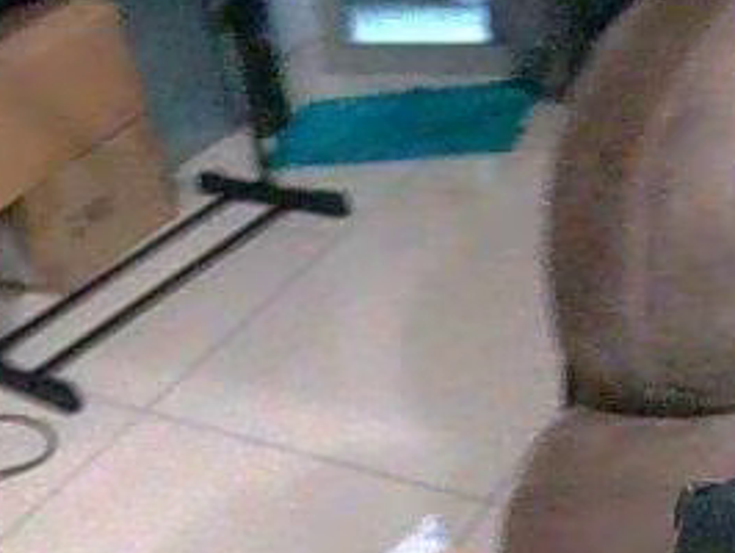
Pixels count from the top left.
(1) how far is the spot at pixel [562, 194] from the spot at pixel [628, 192] in real life
Use m. Leave out the unit.
Solution: 0.046
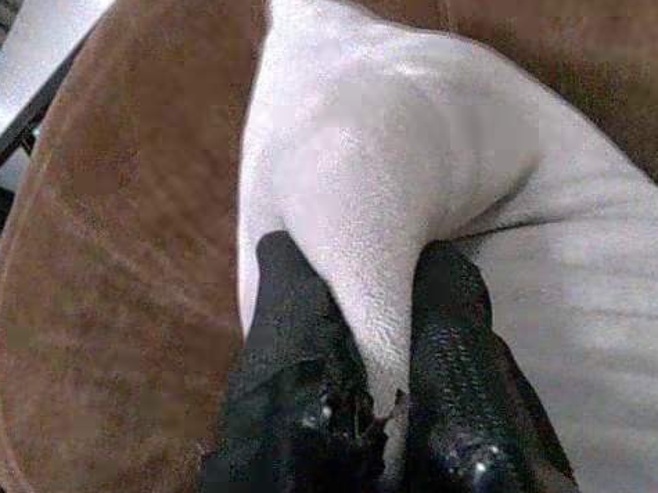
(2) how far is the spot at pixel [89, 287] from the spot at pixel [468, 320] in real life
Use m. Leave out the unit.
Solution: 0.554
